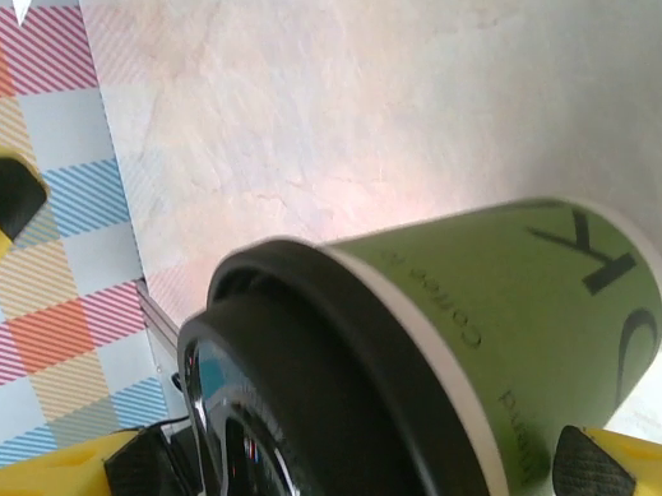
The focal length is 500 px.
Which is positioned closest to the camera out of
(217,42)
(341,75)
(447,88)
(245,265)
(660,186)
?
(245,265)

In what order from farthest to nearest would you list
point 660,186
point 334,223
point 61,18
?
point 61,18, point 334,223, point 660,186

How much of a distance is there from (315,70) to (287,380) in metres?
0.196

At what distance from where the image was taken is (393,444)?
0.250 ft

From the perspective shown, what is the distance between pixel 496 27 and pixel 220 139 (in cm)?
23.1

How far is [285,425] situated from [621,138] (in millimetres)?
124

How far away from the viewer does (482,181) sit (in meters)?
0.183

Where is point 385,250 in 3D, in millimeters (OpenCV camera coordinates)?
(11, 1, 101)

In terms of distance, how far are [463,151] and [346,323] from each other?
4.88 inches

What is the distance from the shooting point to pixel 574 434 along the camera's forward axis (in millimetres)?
83

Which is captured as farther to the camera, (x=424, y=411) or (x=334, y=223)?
(x=334, y=223)

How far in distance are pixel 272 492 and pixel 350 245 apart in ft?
0.162

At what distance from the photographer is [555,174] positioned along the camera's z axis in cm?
15.8

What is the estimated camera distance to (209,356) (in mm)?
93

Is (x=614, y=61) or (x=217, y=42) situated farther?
(x=217, y=42)

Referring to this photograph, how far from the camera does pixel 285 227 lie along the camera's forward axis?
31.3 cm

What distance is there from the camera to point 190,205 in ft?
1.450

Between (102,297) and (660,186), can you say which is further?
(102,297)

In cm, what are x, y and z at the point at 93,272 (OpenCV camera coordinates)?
(-31.9, 3.3, 68.2)

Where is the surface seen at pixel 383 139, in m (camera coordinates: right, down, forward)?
(0.023, -0.047, 0.219)

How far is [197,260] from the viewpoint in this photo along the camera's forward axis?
46.9 cm

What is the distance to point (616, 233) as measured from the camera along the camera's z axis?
0.132 metres

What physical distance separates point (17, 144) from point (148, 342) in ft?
1.074
